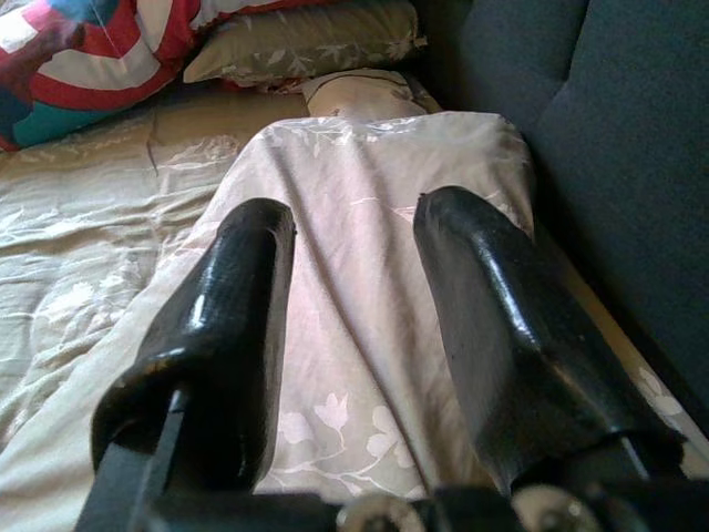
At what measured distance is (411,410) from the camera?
26.9 centimetres

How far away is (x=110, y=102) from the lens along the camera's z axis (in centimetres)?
78.2

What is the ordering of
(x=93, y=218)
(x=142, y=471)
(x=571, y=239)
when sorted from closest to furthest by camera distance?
1. (x=142, y=471)
2. (x=571, y=239)
3. (x=93, y=218)

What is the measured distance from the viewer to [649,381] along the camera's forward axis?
41.2 centimetres

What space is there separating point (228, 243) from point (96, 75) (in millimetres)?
853

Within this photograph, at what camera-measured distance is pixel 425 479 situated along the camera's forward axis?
9.49 inches

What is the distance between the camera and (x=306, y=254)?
40.0 cm

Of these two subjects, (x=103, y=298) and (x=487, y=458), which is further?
(x=103, y=298)

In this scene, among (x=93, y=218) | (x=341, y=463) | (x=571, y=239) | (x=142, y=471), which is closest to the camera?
(x=142, y=471)

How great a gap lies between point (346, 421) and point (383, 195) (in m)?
0.231

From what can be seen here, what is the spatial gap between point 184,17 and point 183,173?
0.242 meters

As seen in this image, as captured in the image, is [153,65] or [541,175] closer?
[541,175]

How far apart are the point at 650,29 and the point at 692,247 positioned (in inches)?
6.62

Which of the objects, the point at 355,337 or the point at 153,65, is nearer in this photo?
the point at 355,337

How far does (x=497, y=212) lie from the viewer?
0.080 metres

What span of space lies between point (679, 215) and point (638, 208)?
41 mm

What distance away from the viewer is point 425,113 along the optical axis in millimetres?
710

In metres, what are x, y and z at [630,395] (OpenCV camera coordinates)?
(0.040, 0.020, 0.065)

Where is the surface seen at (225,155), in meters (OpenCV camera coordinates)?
(-0.219, -0.176, 0.733)

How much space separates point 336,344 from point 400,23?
2.202ft

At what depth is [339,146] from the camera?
1.687 feet

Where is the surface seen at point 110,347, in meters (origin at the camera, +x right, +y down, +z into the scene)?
(-0.209, 0.072, 0.372)

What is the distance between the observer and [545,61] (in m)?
0.465
